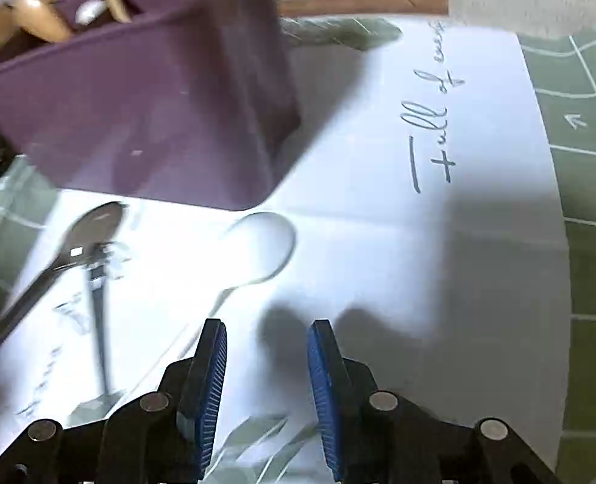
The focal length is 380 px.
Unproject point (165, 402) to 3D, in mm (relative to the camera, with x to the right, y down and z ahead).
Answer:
(-29, 37, 76)

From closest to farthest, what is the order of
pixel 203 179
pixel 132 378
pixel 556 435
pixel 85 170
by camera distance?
pixel 556 435
pixel 132 378
pixel 203 179
pixel 85 170

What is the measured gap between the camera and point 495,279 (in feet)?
0.449

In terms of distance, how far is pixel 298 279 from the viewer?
15.5 centimetres

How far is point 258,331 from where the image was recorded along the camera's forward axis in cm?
14.7

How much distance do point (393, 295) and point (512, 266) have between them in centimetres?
5.3

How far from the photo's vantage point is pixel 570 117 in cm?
16.8

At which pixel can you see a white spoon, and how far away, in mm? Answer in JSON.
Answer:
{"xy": [264, 248], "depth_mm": 166}

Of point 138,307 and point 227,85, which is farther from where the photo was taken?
point 138,307

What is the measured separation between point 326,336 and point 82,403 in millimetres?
121

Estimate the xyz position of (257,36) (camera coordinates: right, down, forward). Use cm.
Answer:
(-1.5, -8.5, 13.8)

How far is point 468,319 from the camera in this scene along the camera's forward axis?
132 mm

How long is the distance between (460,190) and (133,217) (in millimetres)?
169

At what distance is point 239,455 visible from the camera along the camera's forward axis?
122mm

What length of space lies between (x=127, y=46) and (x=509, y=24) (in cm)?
26.7

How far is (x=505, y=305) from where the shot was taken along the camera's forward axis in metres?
0.131

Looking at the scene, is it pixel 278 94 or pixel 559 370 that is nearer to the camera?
pixel 559 370

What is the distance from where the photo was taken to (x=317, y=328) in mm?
114
